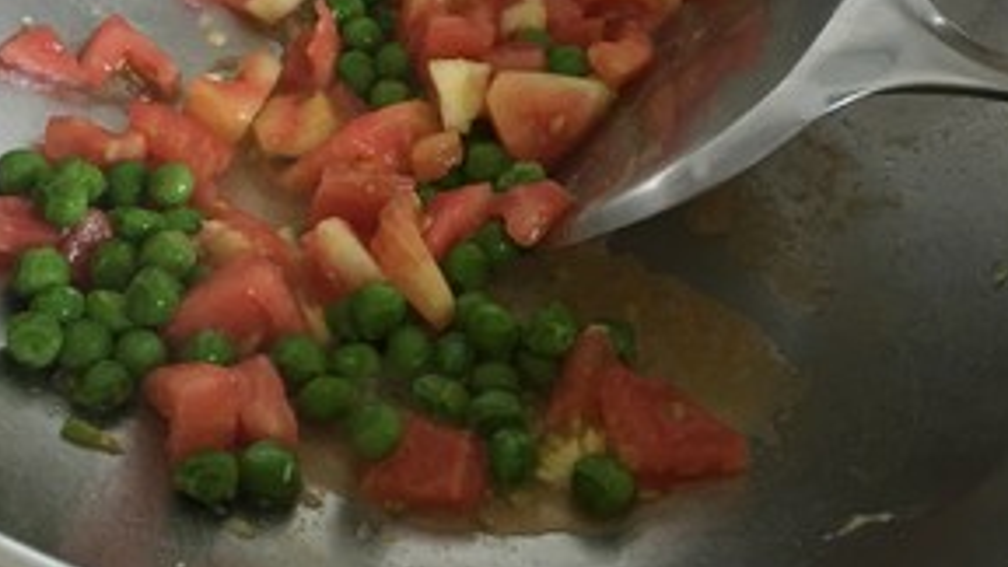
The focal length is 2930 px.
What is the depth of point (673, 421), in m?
0.60
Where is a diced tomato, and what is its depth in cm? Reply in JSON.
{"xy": [666, 432], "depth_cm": 60.2}
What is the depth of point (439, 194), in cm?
65.2
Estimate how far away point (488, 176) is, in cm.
65.7
